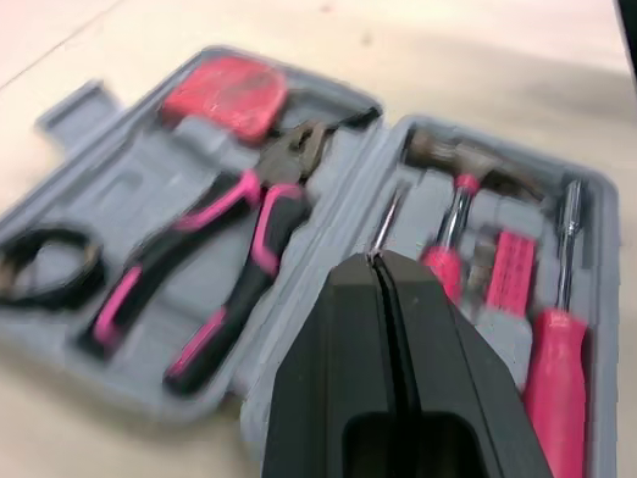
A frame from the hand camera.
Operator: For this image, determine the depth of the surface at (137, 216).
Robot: 21.6 centimetres
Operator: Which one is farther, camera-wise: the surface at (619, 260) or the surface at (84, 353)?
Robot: the surface at (619, 260)
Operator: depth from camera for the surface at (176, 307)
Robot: 18.9 centimetres
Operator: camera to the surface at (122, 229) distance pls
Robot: 21.1 centimetres
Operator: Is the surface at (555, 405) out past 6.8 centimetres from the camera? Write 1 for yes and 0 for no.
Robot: 1
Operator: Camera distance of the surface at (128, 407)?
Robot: 17.2 centimetres
